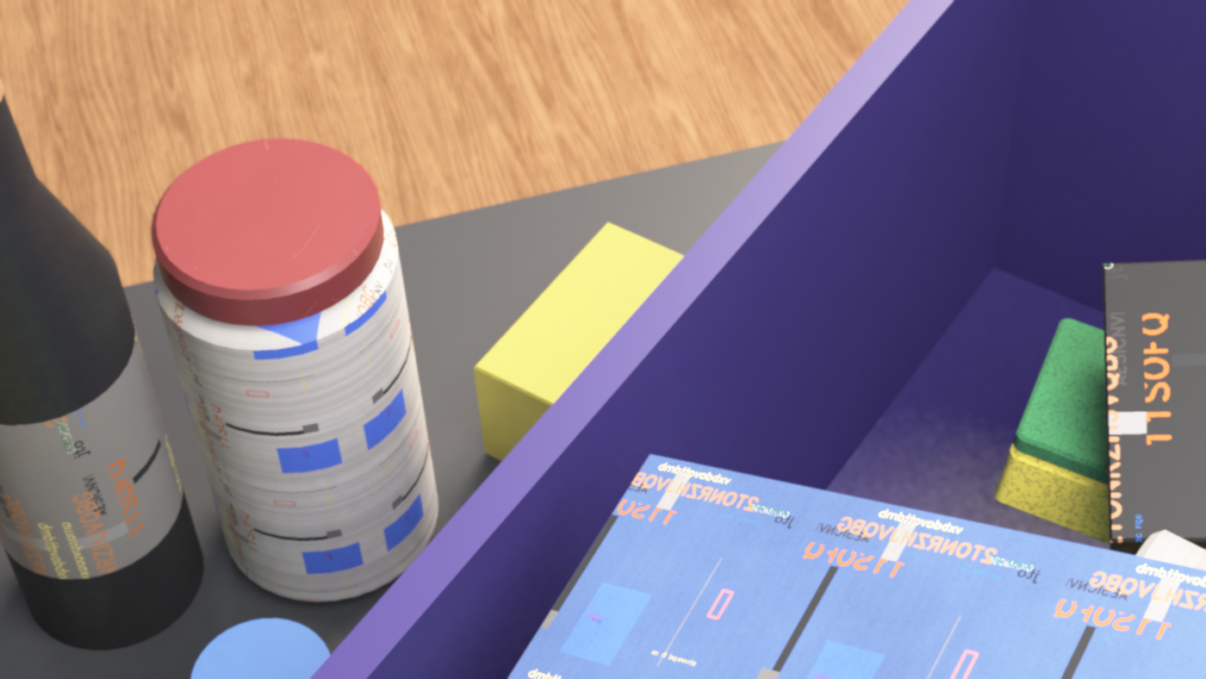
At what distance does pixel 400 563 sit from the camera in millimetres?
718

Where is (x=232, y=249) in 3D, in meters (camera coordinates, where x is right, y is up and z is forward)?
(-0.107, 0.026, 0.624)

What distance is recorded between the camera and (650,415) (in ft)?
1.91

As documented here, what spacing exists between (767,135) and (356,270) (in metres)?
1.16

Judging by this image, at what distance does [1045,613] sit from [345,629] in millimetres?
325

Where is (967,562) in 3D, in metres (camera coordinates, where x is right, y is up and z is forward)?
(0.078, -0.047, 0.461)

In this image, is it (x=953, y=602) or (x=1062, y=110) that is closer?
(x=953, y=602)

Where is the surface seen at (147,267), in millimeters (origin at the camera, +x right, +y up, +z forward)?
(-353, 56, 1682)

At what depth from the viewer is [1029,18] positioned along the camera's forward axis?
72.0cm

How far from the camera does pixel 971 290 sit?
0.80 meters

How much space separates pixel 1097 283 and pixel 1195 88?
10.4cm

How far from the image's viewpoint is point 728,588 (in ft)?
1.58

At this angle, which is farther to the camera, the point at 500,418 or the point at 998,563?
the point at 500,418

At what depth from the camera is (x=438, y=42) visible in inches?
72.78

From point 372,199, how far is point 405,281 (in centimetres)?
18.7

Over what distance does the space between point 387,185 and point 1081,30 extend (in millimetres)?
1073

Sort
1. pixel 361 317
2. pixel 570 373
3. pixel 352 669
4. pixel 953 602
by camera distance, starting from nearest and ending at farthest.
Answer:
pixel 953 602 < pixel 352 669 < pixel 361 317 < pixel 570 373

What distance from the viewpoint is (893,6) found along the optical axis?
185.5 cm

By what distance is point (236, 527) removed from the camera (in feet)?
2.30

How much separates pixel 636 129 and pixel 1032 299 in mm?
988

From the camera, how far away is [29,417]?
2.054ft

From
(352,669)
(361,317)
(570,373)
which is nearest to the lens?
(352,669)
